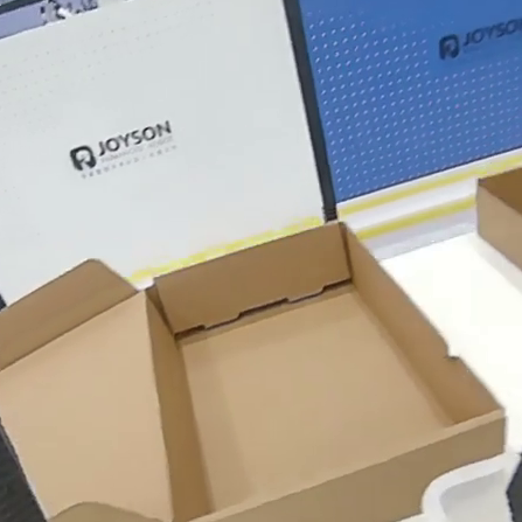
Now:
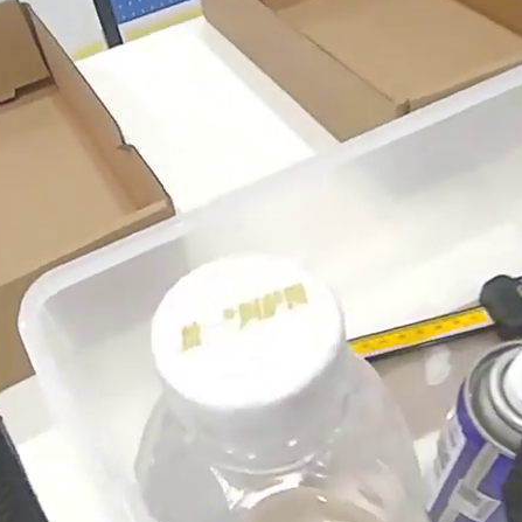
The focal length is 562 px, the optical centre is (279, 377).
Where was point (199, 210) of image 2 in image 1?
out of view
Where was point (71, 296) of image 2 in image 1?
[460, 493]
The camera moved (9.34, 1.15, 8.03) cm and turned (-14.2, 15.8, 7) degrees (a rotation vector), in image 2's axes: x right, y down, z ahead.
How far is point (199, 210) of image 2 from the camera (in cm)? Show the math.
Match in image 1: out of view, so can't triangulate
Estimated depth ≈ 22.7 cm
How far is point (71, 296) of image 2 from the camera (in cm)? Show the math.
Match in image 1: (460, 493)
Lens distortion: small
With the camera's turn undone = (460, 493) rotated by (14.2, -15.8, -7) degrees = (301, 337)
Disparity in x = 301 - 71 = 230 px
Pixels from centre = 301 - 279 = 22 px
Depth = (focal length · move right - pixels from centre · move ahead) / disparity = (562 · 9.34 - 22 · 8.03) / 230 = (5249.08 - 176.66) / 230 = 5072.42 / 230 = 22.1 cm
